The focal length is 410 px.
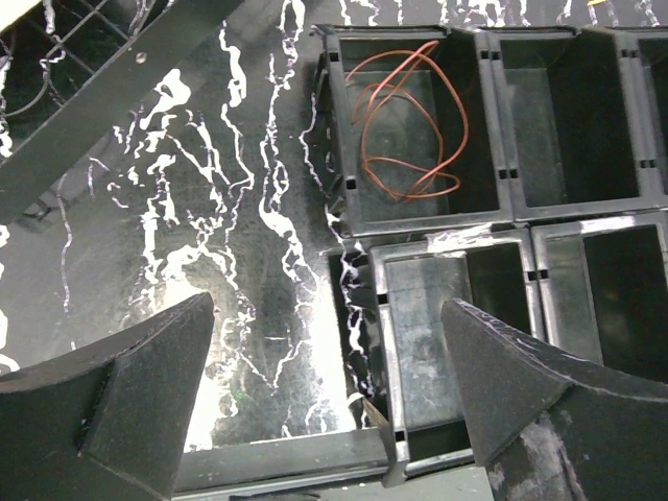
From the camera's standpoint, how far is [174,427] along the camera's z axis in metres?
0.110

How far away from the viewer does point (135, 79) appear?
276 mm

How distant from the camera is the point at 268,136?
0.341 m

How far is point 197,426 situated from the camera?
1.027ft

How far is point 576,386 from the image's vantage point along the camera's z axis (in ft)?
0.238

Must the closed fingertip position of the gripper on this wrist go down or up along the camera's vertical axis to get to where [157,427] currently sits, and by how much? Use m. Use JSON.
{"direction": "down", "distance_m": 0.023}

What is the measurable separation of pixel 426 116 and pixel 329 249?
0.148 m

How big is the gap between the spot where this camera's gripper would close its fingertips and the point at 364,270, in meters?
0.149

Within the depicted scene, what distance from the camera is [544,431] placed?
3.24 inches

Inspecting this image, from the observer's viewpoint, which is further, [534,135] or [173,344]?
[534,135]

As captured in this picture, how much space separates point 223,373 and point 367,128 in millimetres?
235

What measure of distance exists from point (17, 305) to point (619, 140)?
1.580 ft

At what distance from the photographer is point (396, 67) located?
0.355 metres

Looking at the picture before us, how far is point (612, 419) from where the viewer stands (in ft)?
0.207

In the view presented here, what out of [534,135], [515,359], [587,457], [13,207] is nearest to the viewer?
[587,457]

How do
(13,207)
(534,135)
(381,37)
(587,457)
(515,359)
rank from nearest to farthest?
(587,457), (515,359), (13,207), (381,37), (534,135)

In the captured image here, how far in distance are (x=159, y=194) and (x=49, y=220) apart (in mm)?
82

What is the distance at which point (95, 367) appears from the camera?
0.251 ft

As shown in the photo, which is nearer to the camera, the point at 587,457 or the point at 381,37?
the point at 587,457

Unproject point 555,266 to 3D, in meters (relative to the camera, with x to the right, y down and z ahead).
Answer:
(0.204, 0.011, 0.374)

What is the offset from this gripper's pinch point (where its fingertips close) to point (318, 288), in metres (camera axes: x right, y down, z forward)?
(-0.012, 0.009, 0.189)

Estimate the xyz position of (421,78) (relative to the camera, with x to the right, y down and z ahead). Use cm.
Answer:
(7.7, -15.8, 36.4)

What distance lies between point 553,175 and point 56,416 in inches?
16.41

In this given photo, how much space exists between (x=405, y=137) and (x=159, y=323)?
11.75 inches

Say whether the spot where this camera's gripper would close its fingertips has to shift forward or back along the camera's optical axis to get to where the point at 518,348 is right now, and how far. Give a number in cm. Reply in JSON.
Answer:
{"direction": "back", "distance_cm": 5.3}

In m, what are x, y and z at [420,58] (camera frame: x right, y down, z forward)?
(0.071, -0.164, 0.340)
